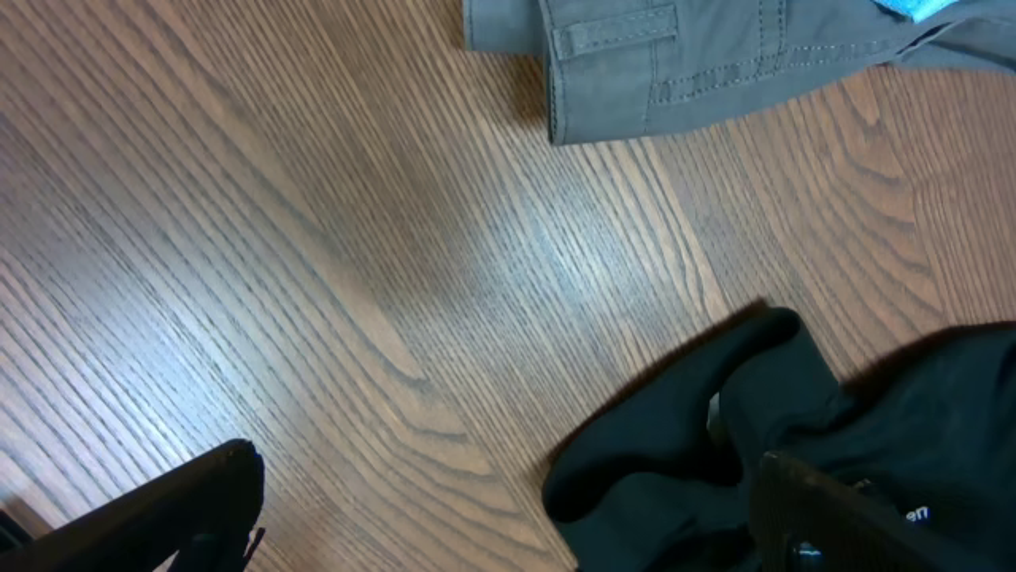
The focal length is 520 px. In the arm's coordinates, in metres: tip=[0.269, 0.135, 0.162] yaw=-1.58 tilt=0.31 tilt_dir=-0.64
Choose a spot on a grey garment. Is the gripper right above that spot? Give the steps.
Grey garment: pixel (664, 65)
Going straight down, the gripper lands at: (446, 284)
Error right in the picture ≈ 0.077 m
Error up in the picture ≈ 0.095 m
Picture right, in the arm's axes = (cos(yaw), sin(yaw)) = (cos(-1.58), sin(-1.58)) = (-0.009, -1.000)
Picture up, in the arm's axes = (-sin(yaw), cos(yaw)) = (1.000, -0.009)
Move = error right × picture right + error up × picture up = 0.077 × (-0.009, -1.000) + 0.095 × (1.000, -0.009) = (0.094, -0.078) m
Target = tip + move = (0.269, 0.135) + (0.094, -0.078) = (0.363, 0.057) m
Length of the move = √(0.094² + (-0.078)²) = 0.122 m
Lined up (within 0.02 m)? 0.122 ≥ 0.02, so no
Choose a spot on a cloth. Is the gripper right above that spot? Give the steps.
Cloth: pixel (646, 483)
Going straight down, the gripper lands at: (446, 284)
Error right in the picture ≈ 0.106 m
Error up in the picture ≈ -0.109 m
Picture right, in the arm's axes = (cos(yaw), sin(yaw)) = (cos(-1.58), sin(-1.58)) = (-0.009, -1.000)
Picture up, in the arm's axes = (-sin(yaw), cos(yaw)) = (1.000, -0.009)
Move = error right × picture right + error up × picture up = 0.106 × (-0.009, -1.000) + (-0.109) × (1.000, -0.009) = (-0.110, -0.105) m
Target = tip + move = (0.269, 0.135) + (-0.110, -0.105) = (0.159, 0.030) m
Length of the move = √((-0.110)² + (-0.105)²) = 0.152 m
Lined up (within 0.02 m)? 0.152 ≥ 0.02, so no
